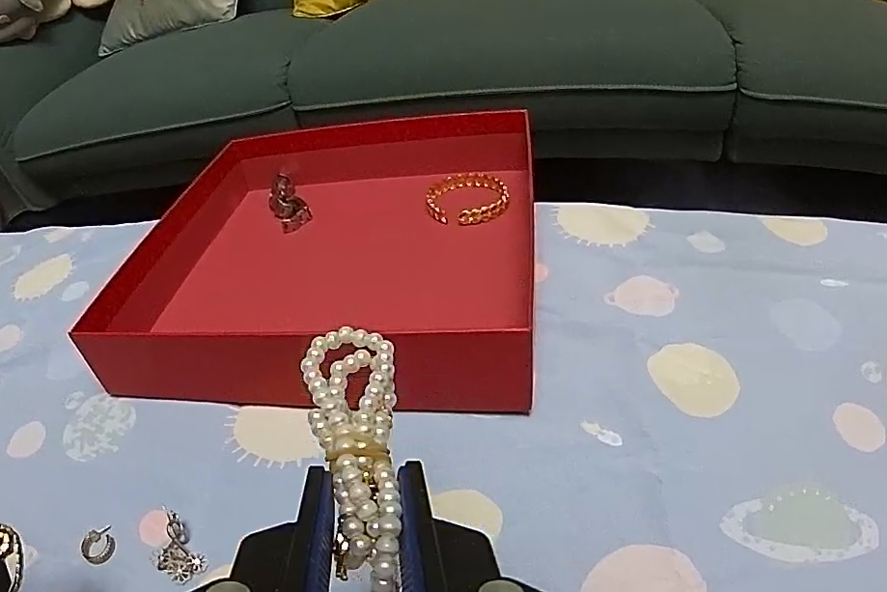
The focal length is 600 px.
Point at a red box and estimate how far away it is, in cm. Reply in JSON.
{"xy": [214, 308], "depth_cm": 36.8}
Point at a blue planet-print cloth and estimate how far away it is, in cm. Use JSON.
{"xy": [846, 448], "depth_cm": 19.4}
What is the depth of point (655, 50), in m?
0.705
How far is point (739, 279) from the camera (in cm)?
28.7
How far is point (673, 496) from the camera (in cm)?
20.8
